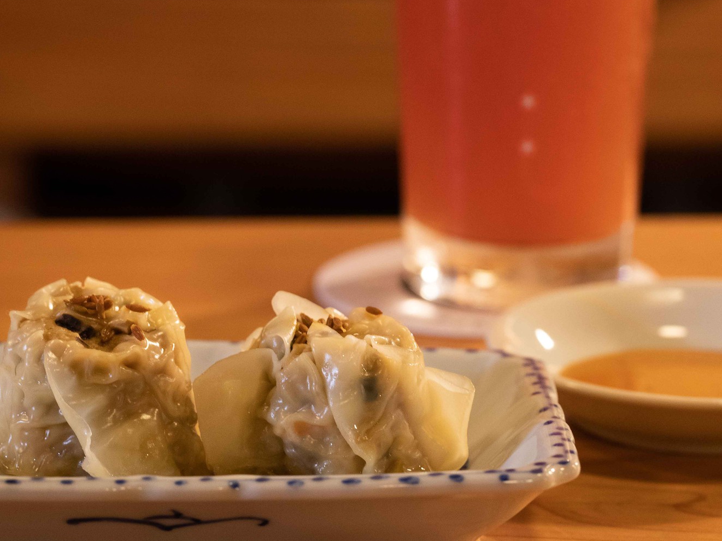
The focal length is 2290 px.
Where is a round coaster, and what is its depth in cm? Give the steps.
Location: (405, 306)
Opposite edges: (313, 286), (651, 280)
Apparent size = sqrt((651 - 313)**2 + (286 - 280)**2) = 338 px
Actual size ~ 9.4 cm
Depth = focal length * actual size / apparent size = 2290 * 9.4 / 338 = 63.7 cm
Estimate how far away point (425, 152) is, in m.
0.635
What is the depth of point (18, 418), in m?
0.498
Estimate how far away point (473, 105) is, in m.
0.622
